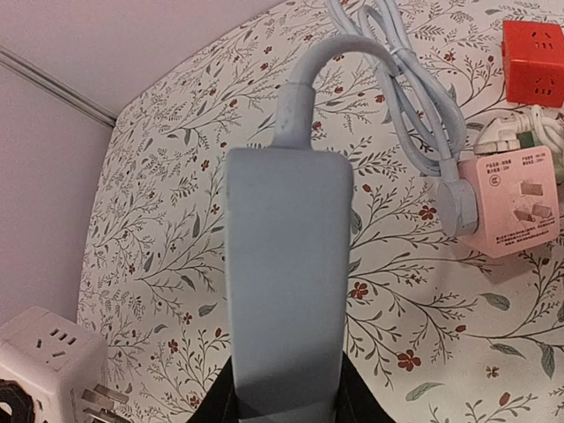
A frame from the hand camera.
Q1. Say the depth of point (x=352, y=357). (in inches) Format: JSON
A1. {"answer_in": 9}

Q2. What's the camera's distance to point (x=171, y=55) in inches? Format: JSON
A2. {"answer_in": 23}

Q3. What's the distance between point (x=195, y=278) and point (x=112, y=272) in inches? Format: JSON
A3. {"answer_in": 9}

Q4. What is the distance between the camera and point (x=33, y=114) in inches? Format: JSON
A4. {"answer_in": 21}

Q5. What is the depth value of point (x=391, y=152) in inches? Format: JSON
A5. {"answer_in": 11}

